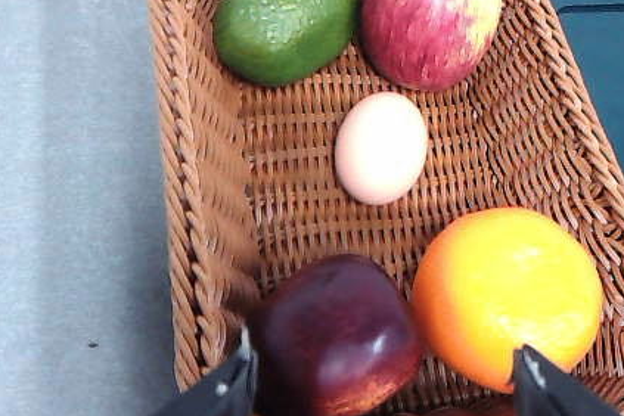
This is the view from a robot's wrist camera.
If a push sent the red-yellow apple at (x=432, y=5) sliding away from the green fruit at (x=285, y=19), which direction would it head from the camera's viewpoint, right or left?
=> right
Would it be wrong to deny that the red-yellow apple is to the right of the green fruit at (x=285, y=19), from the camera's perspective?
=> yes
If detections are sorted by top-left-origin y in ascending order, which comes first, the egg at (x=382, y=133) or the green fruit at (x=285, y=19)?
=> the green fruit
